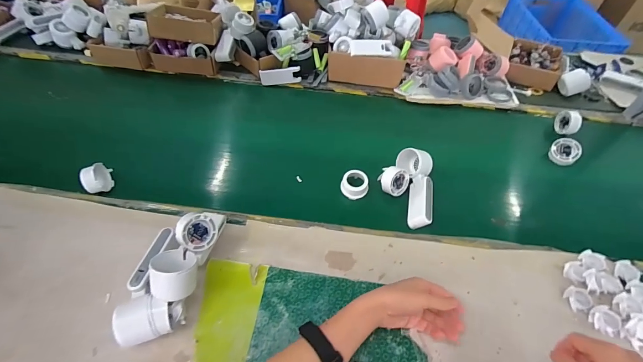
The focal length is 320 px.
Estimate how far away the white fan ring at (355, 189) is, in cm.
62.5
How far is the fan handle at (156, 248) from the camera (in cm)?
47.5
